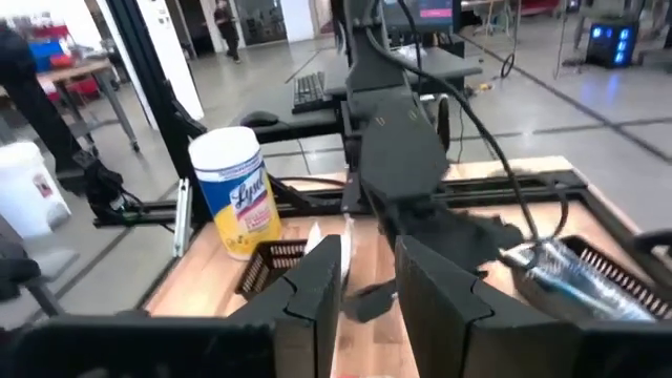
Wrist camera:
The real-world distance between the spot at pixel (376, 86) and the spot at pixel (23, 168) is approximately 116.5 in.
Ranking the spot at pixel (186, 135) and the spot at pixel (376, 86) by depth, the farther comes out as the spot at pixel (186, 135).
The camera's distance to the spot at pixel (634, 212) is greater than its distance to the spot at pixel (375, 302) by 59.4 in.
Along the camera's viewing axis, the spot at pixel (23, 168) is 91.5 in out.
Looking at the spot at pixel (83, 124) and the spot at pixel (434, 265), the one further back is the spot at pixel (83, 124).
Measured in 3D, the distance from the spot at pixel (186, 135) to the spot at pixel (634, 212) is 86.4 in.
The spot at pixel (83, 124) lies at a distance from the spot at pixel (375, 302) of about 166.7 in.
